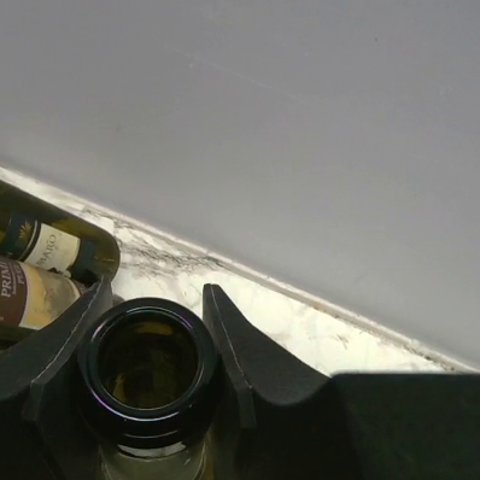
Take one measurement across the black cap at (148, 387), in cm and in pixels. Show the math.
Physical size: about 3.3 cm
Opposite edges: (148, 298), (148, 448)
Size in pixels = 448 - 298 = 150 px
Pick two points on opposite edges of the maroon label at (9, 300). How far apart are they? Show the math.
Physical size: about 4.6 cm
Opposite edges: (8, 323), (11, 261)
Size in pixels = sqrt((11 - 8)^2 + (323 - 261)^2) = 62 px
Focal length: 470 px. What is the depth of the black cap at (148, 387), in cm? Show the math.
Distance from the camera = focal length * physical size / size in pixels = 470 * 3.3 / 150 = 10.3 cm
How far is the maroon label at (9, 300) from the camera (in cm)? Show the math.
Distance from the camera = focal length * physical size / size in pixels = 470 * 4.6 / 62 = 34.9 cm
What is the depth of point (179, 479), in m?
0.113
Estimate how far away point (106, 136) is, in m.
0.508
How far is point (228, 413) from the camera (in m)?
0.087
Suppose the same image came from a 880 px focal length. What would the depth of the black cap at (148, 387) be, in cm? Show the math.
Distance from the camera = focal length * physical size / size in pixels = 880 * 3.3 / 150 = 19.4 cm
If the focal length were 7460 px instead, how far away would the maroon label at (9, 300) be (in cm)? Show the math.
Distance from the camera = focal length * physical size / size in pixels = 7460 * 4.6 / 62 = 553.5 cm
